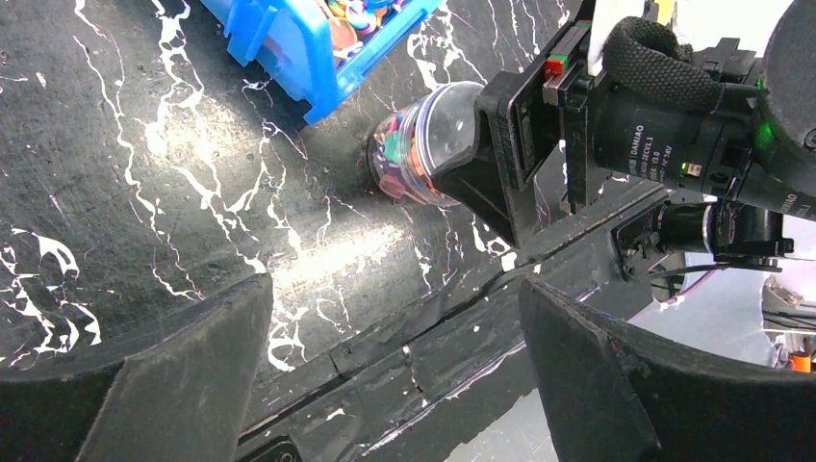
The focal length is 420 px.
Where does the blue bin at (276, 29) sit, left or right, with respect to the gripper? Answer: left
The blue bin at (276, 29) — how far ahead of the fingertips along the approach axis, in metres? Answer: 0.151 metres
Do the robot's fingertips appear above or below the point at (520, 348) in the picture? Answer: above
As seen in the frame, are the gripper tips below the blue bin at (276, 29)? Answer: yes
